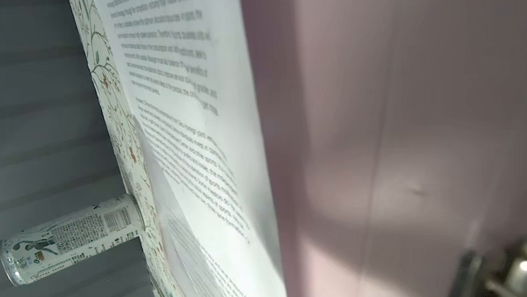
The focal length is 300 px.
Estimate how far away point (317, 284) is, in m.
0.101
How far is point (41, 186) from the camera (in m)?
0.430
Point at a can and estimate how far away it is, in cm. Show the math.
Location: (66, 239)
Edges: (61, 217), (80, 261)
Span in the image = sqrt((80 - 61)^2 + (261 - 217)^2) = 48 px
Physical span ≈ 5.4 cm
Depth = focal length * physical span / span in the image = 300 * 5.4 / 48 = 33.8 cm
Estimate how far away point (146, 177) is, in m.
0.297
